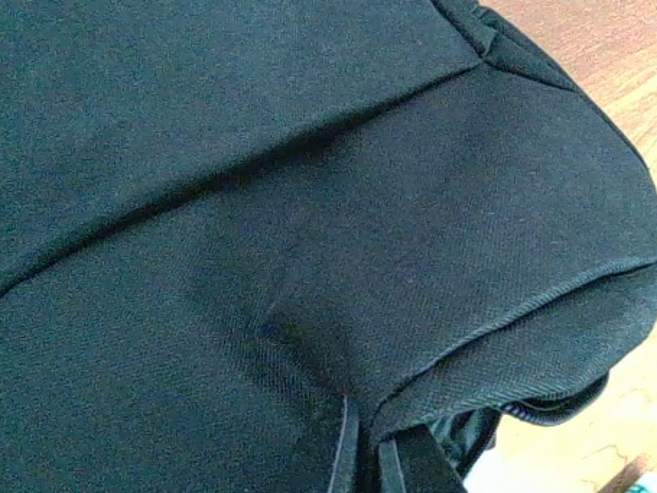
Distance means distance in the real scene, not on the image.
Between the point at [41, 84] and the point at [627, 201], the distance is 18.7 centimetres.
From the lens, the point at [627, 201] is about 14.9 centimetres away.
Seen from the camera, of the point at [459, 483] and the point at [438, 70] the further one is the point at [438, 70].
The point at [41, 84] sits 19.2 centimetres from the camera.
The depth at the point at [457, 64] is 21.2 centimetres.
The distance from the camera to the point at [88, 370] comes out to 17.1 centimetres.
